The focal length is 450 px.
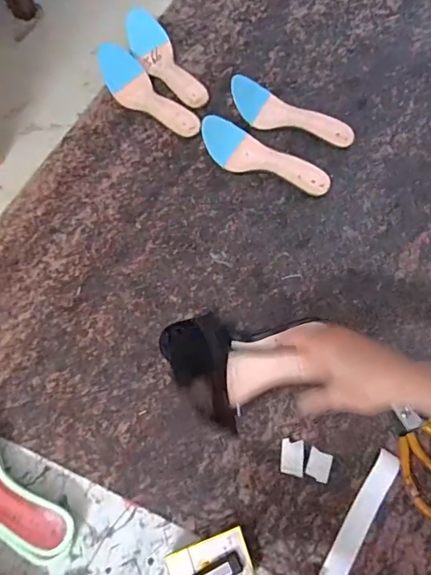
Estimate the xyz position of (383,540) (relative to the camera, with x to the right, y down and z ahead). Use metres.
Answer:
(0.198, 0.295, 0.505)

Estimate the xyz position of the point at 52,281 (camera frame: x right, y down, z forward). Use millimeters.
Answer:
(-238, -9, 709)

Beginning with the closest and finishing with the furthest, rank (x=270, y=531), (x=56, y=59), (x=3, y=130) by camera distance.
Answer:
(x=270, y=531) → (x=3, y=130) → (x=56, y=59)

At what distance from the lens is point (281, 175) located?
732mm

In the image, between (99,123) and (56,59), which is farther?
(56,59)

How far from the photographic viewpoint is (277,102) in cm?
78.4

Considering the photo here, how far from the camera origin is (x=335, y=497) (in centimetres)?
53.1

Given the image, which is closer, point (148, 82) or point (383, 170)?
point (383, 170)

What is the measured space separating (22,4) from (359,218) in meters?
0.799

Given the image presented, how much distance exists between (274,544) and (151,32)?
0.877 meters

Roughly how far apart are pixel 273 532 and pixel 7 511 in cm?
31.1

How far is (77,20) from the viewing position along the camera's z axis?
0.954 metres

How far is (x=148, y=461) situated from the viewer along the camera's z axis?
58.0 cm

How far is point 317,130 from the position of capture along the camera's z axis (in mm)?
761

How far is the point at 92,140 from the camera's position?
0.822 metres

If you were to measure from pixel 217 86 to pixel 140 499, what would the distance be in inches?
27.15

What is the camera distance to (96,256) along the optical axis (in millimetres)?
719

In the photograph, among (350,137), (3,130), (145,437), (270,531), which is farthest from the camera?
(3,130)

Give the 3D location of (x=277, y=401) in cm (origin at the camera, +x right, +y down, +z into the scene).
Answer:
(8.4, 15.2, 59.1)

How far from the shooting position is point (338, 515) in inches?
20.60

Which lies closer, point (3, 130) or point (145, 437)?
point (145, 437)

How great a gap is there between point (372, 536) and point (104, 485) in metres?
0.329

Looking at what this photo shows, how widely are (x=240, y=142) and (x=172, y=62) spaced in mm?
251
